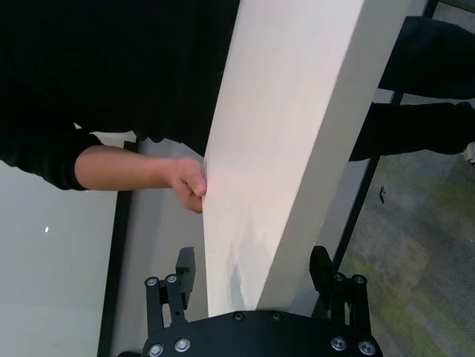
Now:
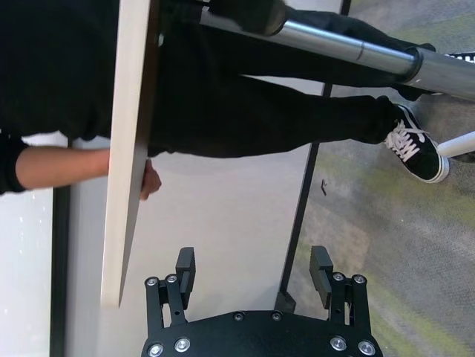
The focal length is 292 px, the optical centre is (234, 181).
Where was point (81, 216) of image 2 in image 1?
[141, 195]
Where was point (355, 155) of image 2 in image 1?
[423, 165]
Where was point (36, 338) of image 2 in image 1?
[93, 298]
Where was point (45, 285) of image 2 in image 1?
[105, 252]
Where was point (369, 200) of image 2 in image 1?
[433, 214]
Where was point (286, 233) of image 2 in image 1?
[335, 237]
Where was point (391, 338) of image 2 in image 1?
out of view
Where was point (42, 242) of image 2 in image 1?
[106, 213]
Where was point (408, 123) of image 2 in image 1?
out of view
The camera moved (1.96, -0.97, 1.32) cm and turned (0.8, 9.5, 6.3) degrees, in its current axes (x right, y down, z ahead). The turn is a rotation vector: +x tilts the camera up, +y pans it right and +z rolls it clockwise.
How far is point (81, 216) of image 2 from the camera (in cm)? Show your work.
In image 1: (141, 195)
Lens distortion: small
With the camera's turn undone = (141, 195) rotated by (-0.8, -9.5, -6.3) degrees = (87, 214)
Disparity in x = 87 - 81 = 6 px, too small to triangulate
Depth ~ 106.6 cm
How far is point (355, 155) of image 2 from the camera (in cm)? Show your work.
In image 1: (423, 165)
Lens distortion: small
With the camera's turn undone = (423, 165) rotated by (-0.8, -9.5, -6.3) degrees = (358, 154)
Disparity in x = 358 - 355 = 3 px, too small to triangulate
Depth ~ 110.6 cm
